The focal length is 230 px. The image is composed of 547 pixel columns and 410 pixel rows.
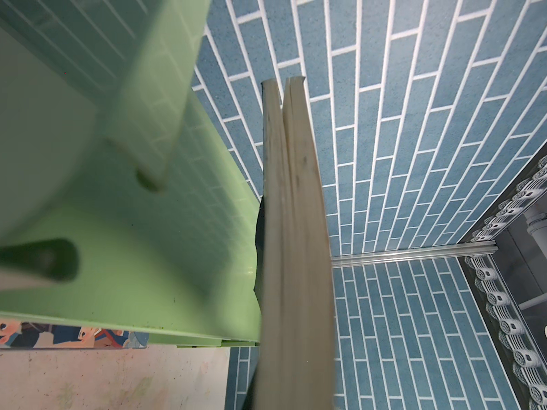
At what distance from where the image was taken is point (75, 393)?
329 millimetres

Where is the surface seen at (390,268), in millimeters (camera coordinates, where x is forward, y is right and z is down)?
(831, 439, 226)

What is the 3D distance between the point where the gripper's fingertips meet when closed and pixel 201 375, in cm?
67.4

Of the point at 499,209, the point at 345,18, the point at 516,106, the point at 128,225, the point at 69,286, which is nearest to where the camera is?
the point at 69,286

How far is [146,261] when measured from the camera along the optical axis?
14.3 cm

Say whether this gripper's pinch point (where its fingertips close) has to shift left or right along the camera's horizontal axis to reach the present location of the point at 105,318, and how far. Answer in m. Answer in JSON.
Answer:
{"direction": "left", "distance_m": 0.086}

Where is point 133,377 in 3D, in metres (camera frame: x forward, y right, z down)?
(0.419, -0.263, 0.302)

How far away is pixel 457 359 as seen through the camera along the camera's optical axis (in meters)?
0.636

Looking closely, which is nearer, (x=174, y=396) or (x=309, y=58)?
(x=309, y=58)

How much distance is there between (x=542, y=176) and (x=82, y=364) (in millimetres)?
970

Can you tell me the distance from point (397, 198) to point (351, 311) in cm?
42.1

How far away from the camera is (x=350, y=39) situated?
0.340 m

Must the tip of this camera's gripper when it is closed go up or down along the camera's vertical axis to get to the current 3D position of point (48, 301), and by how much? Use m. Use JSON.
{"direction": "up", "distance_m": 0.022}

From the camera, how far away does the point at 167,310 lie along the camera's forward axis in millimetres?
152

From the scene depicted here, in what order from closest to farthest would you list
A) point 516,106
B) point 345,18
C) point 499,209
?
point 345,18, point 516,106, point 499,209

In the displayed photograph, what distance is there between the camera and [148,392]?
0.443 meters

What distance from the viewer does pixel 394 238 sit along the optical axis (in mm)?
772

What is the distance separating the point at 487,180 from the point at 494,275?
40.8 cm

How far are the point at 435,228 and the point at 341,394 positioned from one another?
1.881 feet

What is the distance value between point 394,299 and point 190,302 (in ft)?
2.654

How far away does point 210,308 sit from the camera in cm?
20.1

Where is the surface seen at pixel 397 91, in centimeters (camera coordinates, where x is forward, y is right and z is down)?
(38.9, 20.6, -17.5)

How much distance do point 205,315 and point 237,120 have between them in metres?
0.347

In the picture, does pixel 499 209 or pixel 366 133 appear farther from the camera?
pixel 499 209

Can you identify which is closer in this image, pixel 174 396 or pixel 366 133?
pixel 366 133

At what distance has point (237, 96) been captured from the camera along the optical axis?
41.3 centimetres

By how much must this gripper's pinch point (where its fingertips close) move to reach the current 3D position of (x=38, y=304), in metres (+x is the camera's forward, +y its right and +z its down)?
(0.000, -0.094, -0.022)
